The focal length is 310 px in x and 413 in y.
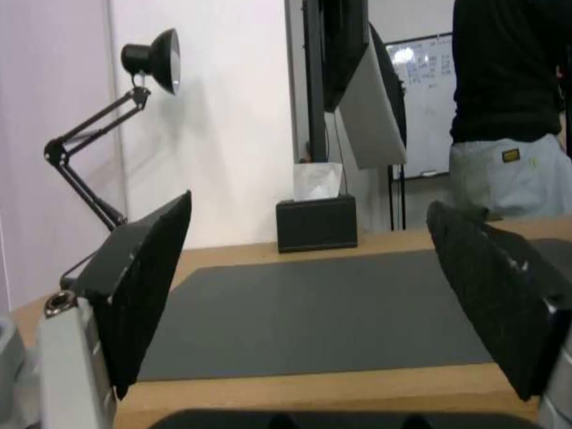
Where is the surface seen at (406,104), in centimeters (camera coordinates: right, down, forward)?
(106.0, -72.9, 270.7)

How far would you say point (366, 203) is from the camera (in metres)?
3.206

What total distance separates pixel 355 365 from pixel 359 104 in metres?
1.909

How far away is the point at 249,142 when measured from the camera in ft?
3.035

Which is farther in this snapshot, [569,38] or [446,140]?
[446,140]

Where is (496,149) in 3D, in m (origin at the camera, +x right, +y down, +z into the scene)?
(0.794, -0.184, 1.149)

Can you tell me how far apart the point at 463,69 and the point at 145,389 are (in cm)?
138.9

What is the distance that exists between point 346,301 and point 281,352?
14.1 centimetres

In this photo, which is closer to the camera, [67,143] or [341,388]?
[341,388]

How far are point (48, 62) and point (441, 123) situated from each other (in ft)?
8.902

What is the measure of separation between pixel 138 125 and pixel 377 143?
5.097 feet

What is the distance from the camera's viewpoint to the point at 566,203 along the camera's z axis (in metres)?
1.116

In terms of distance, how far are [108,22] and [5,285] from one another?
712 millimetres

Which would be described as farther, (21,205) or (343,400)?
(21,205)

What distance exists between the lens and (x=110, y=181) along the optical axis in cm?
94.3

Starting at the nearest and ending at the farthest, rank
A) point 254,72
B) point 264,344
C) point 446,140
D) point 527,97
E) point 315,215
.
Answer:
point 264,344
point 315,215
point 254,72
point 527,97
point 446,140

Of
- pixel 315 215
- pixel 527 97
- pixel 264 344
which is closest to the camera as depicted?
pixel 264 344

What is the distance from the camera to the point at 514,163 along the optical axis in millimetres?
1121

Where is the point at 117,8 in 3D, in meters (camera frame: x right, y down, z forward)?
(-0.515, -0.472, 0.920)

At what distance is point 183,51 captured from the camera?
3.015 feet

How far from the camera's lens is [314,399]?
27.3 centimetres

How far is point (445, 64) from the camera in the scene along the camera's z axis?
2589mm

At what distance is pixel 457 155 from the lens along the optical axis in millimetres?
1281
